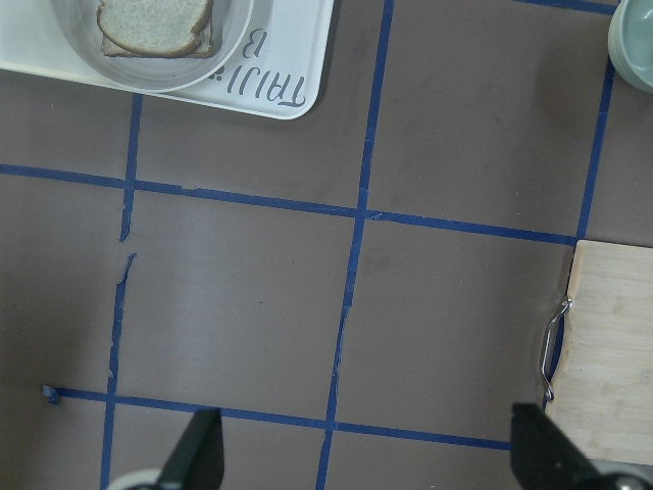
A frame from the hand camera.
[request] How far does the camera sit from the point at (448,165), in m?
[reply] 0.495 meters
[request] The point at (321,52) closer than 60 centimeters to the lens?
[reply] yes
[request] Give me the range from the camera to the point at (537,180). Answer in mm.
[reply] 497 millimeters
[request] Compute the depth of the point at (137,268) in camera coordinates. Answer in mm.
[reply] 503 millimeters
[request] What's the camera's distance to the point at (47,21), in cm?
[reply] 47.7 centimeters
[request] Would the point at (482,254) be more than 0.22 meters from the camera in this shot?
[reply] yes
